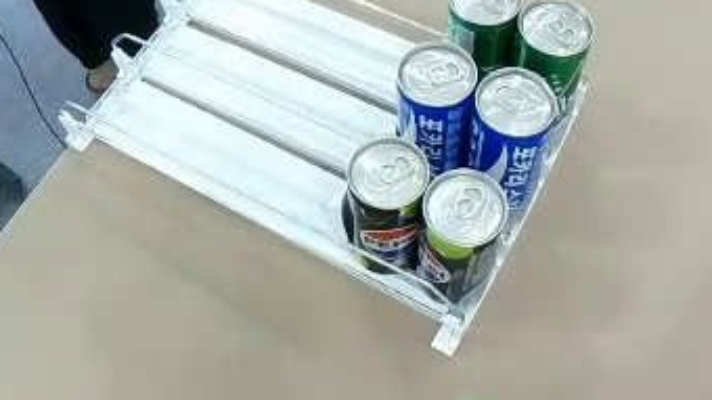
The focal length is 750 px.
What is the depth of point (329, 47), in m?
0.659
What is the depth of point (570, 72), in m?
0.473
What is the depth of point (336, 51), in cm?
65.6
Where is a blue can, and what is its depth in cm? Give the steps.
Pixel: (436, 76)
Opposite edges: (398, 108), (470, 108)
Apparent size = 470 - 398 = 72 px
Actual size ≈ 4.6 cm
Depth = focal length × actual size / apparent size = 750 × 4.6 / 72 = 47.9 cm
